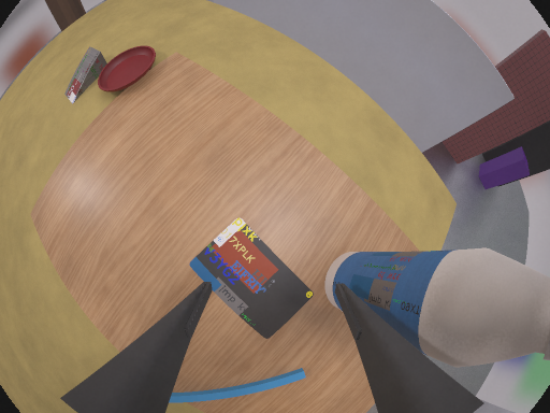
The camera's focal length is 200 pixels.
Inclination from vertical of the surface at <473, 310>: 22 degrees
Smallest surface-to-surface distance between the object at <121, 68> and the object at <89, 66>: 11 mm
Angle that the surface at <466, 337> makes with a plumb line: 22 degrees
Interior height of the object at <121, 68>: 9 mm
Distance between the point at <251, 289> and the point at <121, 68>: 285 mm
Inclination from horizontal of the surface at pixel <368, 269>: 90 degrees
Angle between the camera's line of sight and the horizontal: 76 degrees
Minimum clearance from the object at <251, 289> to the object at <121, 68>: 183 mm
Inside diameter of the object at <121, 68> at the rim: 73 mm
